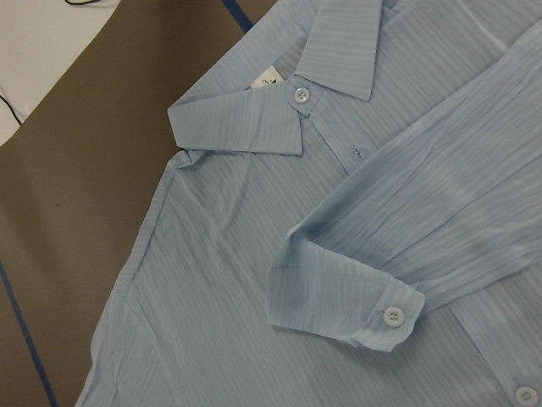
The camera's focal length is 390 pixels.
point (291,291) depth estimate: 30.0 centimeters
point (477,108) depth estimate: 26.2 centimeters
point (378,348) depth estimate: 24.5 centimeters
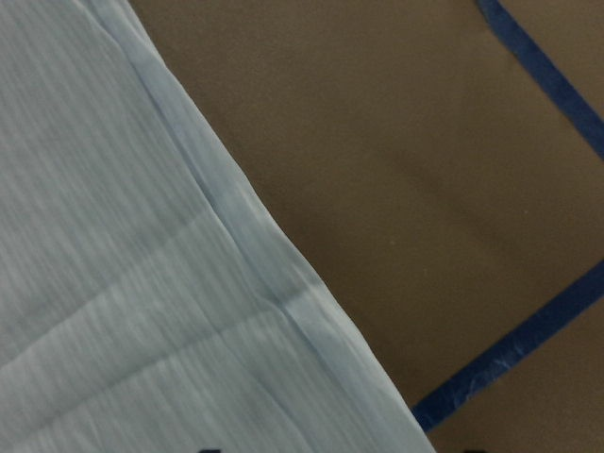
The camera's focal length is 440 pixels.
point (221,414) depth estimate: 15.7 centimeters
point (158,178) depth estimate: 17.0 centimeters
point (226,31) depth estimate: 17.7 centimeters
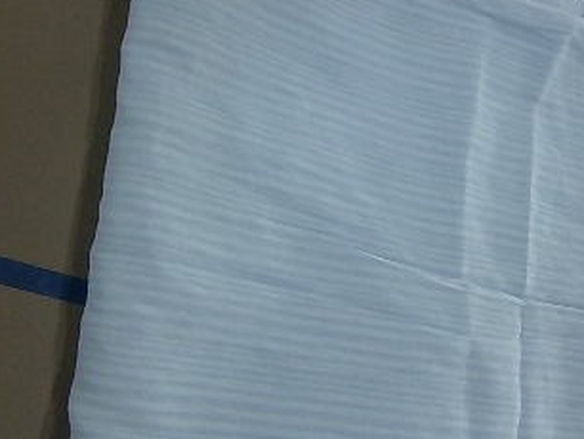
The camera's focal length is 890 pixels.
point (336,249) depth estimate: 39.8 centimeters
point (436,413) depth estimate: 41.4 centimeters
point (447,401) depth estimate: 41.6 centimeters
